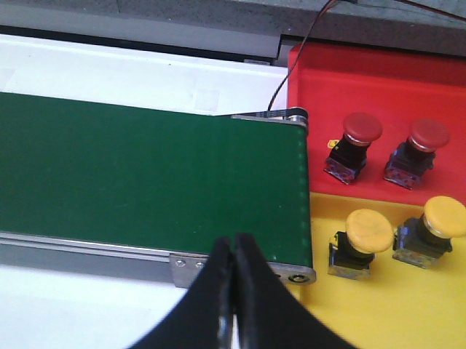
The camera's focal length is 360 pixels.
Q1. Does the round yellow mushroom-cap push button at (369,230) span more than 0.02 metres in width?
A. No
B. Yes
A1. B

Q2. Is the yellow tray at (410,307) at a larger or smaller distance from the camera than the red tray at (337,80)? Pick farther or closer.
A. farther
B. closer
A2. B

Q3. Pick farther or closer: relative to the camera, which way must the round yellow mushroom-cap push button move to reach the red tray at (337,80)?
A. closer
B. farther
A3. B

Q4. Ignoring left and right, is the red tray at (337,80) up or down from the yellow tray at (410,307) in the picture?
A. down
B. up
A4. B

